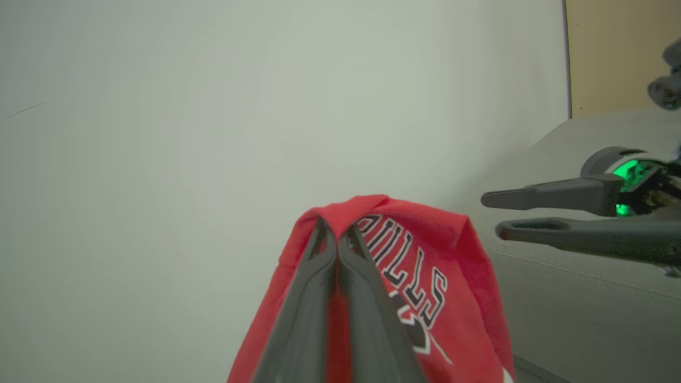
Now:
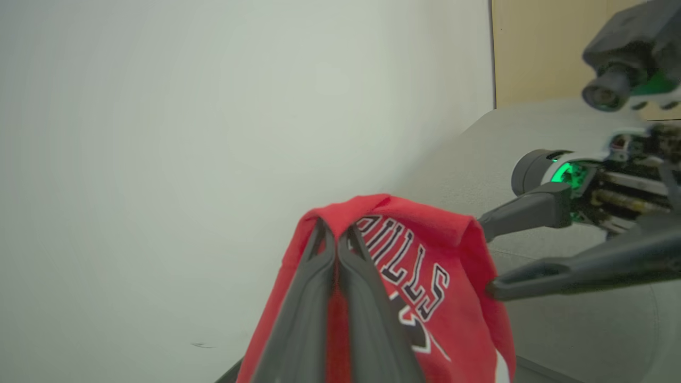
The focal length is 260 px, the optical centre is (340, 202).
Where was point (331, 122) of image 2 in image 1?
[387, 129]
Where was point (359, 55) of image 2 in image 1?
[418, 61]
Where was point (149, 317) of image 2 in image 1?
[208, 310]
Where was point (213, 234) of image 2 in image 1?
[269, 235]
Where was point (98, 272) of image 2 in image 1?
[168, 263]
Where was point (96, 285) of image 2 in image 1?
[165, 275]
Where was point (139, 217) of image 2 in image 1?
[206, 215]
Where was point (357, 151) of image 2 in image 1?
[412, 159]
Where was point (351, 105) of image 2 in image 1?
[408, 112]
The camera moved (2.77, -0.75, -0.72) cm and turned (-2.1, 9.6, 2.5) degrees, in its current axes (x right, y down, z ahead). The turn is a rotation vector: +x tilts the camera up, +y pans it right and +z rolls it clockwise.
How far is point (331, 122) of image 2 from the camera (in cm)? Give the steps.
Match in image 1: (387, 129)
Lens distortion: small
Without the rotation = (387, 129) rotated by (2.1, -9.6, -2.5) degrees = (340, 119)
Shift in x = 340 - 331 = 9 px, too small to triangulate
Estimated depth ≈ 84.9 cm
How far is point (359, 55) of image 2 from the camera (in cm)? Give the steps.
Match in image 1: (418, 61)
Lens distortion: small
Without the rotation = (418, 61) rotated by (2.1, -9.6, -2.5) degrees = (367, 51)
Shift in x = 367 - 359 = 8 px, too small to triangulate
Estimated depth ≈ 89.3 cm
